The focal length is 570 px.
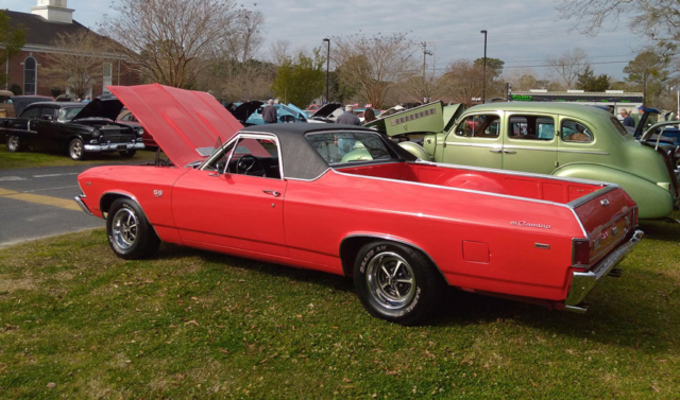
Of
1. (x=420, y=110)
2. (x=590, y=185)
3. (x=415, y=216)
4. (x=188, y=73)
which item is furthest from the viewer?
(x=188, y=73)

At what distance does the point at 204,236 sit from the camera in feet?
18.1

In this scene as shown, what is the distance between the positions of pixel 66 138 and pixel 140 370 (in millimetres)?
14414

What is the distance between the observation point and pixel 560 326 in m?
4.53

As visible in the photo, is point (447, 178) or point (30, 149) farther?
point (30, 149)

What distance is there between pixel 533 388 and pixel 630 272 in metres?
3.09

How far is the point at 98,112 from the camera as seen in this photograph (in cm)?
1154

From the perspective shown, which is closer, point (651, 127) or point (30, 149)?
point (651, 127)

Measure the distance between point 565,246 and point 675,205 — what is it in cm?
478

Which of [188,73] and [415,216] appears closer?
[415,216]

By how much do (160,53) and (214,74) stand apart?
87.0ft

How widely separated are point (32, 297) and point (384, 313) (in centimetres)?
304

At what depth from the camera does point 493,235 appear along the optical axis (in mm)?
3920

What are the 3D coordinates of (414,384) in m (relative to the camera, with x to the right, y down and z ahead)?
(0.47, 1.16, 3.59)

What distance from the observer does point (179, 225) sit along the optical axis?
18.5 feet

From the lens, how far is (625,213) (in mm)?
4719

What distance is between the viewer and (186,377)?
12.1 feet

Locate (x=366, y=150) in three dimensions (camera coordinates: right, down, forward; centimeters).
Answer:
(26, -50, 577)

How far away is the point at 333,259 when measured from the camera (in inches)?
186

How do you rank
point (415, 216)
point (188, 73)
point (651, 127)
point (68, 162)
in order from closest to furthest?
point (415, 216) → point (651, 127) → point (68, 162) → point (188, 73)

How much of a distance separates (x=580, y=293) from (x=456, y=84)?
42.5 m

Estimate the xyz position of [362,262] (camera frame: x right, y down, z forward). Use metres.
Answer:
(0.18, 0.49, 4.52)

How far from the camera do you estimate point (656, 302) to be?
5094 millimetres
